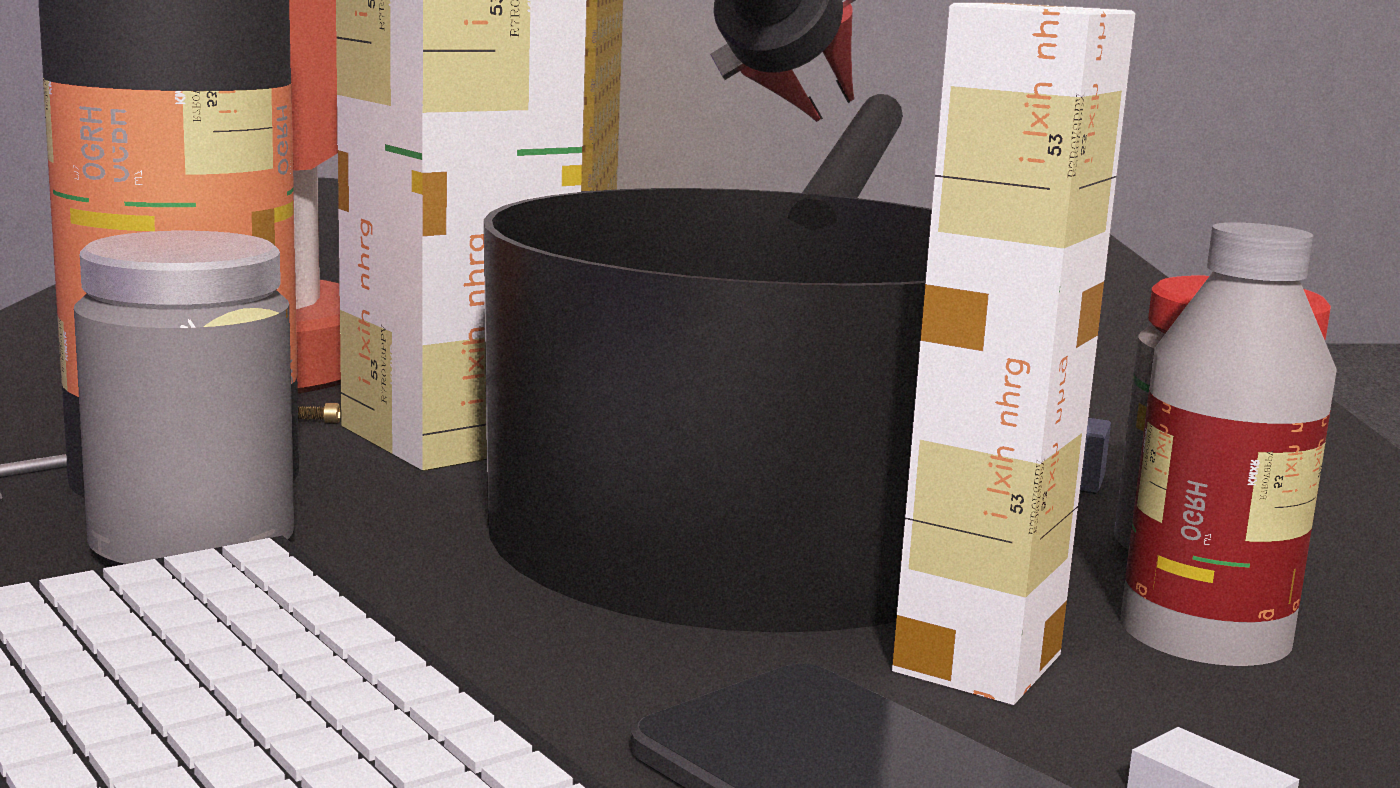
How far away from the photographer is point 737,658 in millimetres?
492

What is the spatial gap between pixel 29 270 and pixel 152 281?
3.526 m

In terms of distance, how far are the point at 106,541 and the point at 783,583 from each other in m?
0.226

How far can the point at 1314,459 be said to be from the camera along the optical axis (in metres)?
0.494

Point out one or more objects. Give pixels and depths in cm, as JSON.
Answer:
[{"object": "box", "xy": [1008, 339], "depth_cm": 44.6}, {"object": "jar", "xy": [183, 393], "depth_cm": 51.0}]

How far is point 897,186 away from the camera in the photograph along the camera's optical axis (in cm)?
405.9

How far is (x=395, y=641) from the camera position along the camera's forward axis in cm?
46.0

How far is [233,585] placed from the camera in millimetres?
486

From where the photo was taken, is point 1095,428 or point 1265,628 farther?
point 1095,428

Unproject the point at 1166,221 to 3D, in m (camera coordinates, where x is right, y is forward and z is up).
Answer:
(1.240, 4.221, 0.458)

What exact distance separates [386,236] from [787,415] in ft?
0.762

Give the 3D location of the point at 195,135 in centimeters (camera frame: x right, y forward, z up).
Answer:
(-17.8, 56.2, 9.1)

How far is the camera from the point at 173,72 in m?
0.554

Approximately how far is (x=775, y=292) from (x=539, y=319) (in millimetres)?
83

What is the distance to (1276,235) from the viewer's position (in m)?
0.487

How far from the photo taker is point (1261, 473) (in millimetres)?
487

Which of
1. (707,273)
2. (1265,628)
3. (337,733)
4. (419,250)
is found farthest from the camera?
(707,273)

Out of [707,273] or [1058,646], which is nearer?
[1058,646]
